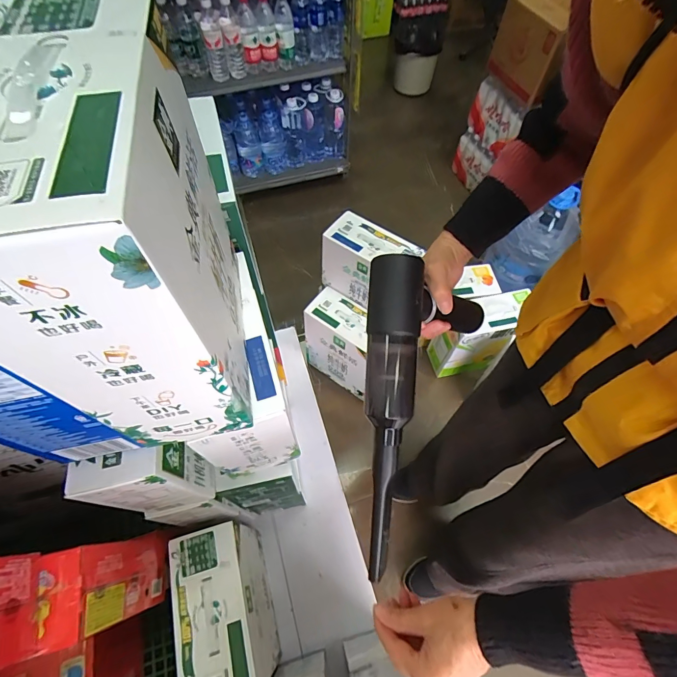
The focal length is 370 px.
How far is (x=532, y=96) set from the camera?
124.7cm

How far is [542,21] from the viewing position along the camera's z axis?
1.183 metres

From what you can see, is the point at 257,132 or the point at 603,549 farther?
the point at 257,132

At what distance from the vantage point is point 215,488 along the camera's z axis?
24.12 inches

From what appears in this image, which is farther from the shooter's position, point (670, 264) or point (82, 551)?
point (82, 551)

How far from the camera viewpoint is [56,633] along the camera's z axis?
41.4 centimetres

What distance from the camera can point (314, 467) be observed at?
1030 mm

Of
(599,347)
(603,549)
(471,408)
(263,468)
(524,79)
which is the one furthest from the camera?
(524,79)

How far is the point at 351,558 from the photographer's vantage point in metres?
0.928

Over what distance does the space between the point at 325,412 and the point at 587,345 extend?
0.891 m

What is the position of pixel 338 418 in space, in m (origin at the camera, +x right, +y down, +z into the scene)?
(0.001, 0.265, 1.235)

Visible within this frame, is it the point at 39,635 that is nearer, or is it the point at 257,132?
the point at 39,635

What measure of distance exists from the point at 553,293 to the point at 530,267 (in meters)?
0.885

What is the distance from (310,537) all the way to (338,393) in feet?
1.500

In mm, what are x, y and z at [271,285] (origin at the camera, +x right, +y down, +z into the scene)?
(-308, -242, 1717)

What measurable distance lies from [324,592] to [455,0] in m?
2.825

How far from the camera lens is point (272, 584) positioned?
0.895m

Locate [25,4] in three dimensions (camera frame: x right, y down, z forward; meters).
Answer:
(-0.226, -0.241, 0.270)

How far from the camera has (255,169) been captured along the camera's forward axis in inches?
61.87

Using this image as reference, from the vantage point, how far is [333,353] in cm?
112.8

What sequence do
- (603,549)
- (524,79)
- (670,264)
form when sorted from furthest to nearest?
1. (524,79)
2. (603,549)
3. (670,264)

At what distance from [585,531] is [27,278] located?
617 millimetres

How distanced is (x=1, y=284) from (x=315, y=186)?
5.258ft
